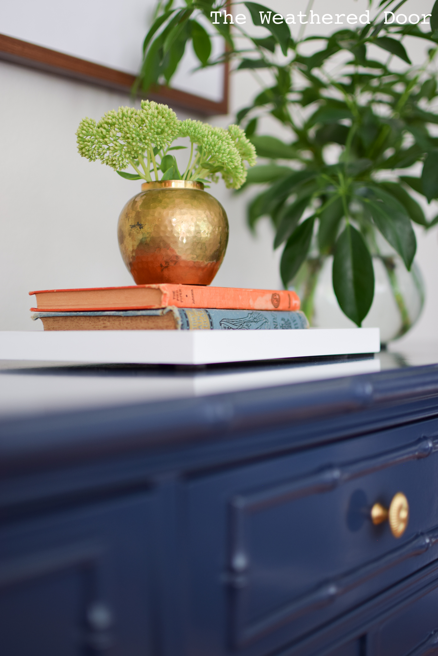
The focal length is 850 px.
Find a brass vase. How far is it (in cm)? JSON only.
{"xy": [173, 233], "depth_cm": 71.1}
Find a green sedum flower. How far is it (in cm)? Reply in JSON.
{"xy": [157, 140], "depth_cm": 70.9}
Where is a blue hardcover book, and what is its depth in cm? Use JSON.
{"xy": [174, 320], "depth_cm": 62.5}
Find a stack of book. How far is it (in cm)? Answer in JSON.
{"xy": [169, 310], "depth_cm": 62.7}
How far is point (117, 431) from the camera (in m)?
0.466
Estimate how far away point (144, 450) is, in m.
0.477
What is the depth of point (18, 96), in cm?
85.8
